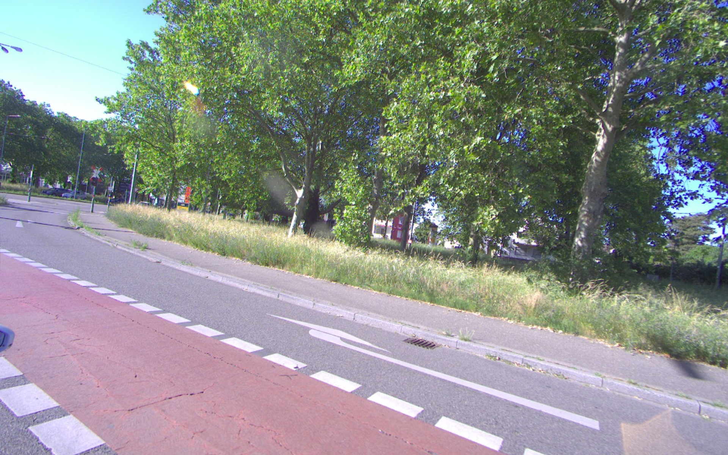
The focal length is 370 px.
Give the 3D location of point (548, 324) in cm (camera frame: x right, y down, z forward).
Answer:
(371, 170, 762)

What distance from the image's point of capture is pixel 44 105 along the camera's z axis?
75.3 meters

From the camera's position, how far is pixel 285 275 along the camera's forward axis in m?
10.7

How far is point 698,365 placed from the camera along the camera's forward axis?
6.17 metres

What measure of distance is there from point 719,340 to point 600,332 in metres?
1.70

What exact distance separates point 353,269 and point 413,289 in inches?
79.1

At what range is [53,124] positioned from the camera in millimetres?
71776

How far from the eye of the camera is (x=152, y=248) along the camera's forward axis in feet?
44.5

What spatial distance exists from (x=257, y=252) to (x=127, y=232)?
10011mm

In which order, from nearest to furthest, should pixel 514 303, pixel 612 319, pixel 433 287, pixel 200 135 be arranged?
pixel 612 319 < pixel 514 303 < pixel 433 287 < pixel 200 135

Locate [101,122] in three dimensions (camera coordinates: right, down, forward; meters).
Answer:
(-19.83, -8.32, 28.11)

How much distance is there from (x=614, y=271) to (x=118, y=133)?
31.7m

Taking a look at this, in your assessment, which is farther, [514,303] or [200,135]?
[200,135]

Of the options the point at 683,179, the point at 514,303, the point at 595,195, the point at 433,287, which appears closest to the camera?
the point at 514,303

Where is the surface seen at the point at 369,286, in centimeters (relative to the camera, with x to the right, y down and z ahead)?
(11, 123, 995)

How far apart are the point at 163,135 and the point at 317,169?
1253cm

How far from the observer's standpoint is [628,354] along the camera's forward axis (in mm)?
6378

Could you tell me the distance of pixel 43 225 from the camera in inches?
714

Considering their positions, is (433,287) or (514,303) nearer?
(514,303)

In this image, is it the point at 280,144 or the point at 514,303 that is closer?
the point at 514,303

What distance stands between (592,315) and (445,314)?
2904mm

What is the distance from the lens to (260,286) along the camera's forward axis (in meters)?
8.71

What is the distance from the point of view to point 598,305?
7946mm
